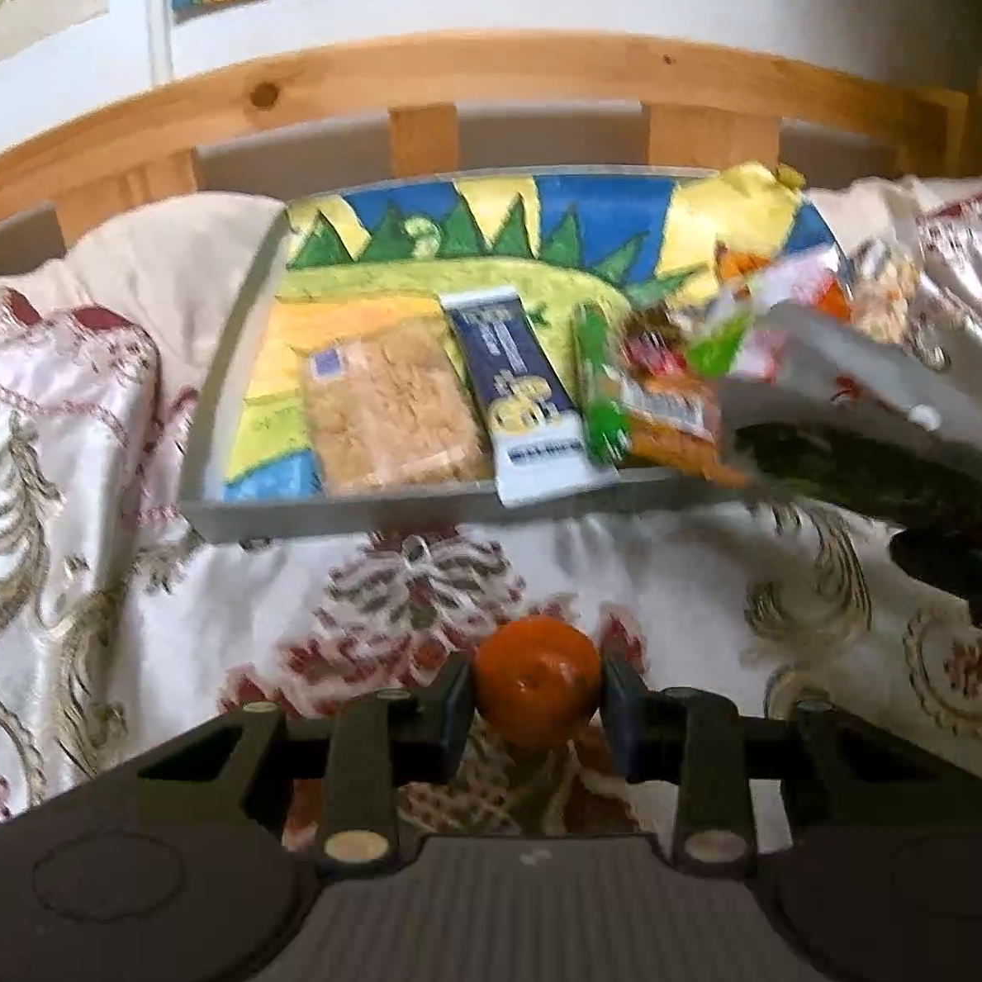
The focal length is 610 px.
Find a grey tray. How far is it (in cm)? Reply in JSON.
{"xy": [418, 508], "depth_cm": 24.6}
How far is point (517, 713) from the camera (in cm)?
13.7
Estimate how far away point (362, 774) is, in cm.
7.5
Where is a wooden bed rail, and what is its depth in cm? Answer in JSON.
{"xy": [451, 87], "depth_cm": 33.6}
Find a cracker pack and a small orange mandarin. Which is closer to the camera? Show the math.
Cracker pack: pixel (389, 421), depth: about 26.8 cm
Small orange mandarin: pixel (538, 679), depth: about 13.8 cm
Compare the depths: 13.8 < 26.8
Closer: small orange mandarin
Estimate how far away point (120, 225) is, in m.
0.306
